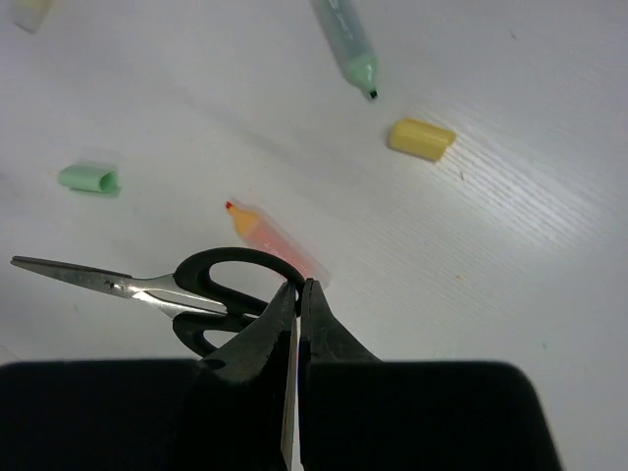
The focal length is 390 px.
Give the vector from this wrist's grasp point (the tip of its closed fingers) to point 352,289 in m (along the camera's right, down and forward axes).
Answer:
(0.035, 0.022, 0.163)

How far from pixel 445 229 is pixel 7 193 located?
1.251ft

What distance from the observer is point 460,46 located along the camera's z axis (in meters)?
0.29

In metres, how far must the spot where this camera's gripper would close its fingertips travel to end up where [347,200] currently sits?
0.17

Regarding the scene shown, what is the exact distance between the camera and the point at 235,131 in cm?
31.7

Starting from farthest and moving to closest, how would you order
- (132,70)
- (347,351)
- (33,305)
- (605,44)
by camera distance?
(33,305) > (132,70) > (605,44) > (347,351)

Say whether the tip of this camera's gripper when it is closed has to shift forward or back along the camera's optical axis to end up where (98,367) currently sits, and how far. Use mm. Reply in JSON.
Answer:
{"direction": "back", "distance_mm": 115}

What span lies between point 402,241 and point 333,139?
0.10 meters

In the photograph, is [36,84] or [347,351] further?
[36,84]

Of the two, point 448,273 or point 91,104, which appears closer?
point 448,273

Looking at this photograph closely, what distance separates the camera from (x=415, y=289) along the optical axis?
30.7 centimetres

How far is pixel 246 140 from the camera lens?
1.037ft

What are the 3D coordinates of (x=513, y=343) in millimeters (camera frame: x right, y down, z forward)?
(154, 82, 300)

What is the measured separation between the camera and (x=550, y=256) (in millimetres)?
294

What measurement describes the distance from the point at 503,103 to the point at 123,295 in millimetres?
288

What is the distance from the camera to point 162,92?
32.2cm

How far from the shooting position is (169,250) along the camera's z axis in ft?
1.08

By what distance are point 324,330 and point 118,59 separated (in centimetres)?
33.5

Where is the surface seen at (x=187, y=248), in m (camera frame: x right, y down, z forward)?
(-0.108, 0.009, 0.327)

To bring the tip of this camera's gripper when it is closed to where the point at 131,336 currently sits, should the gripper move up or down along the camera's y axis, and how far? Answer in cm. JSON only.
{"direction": "down", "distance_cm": 6.6}

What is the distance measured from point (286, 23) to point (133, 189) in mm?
187

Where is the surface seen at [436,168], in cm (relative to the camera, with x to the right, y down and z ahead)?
(9.3, -5.4, 30.0)

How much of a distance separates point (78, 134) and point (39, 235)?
9.7cm

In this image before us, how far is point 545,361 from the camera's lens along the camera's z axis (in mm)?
298

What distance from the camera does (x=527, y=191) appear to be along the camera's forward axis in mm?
294

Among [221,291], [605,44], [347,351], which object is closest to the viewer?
[347,351]
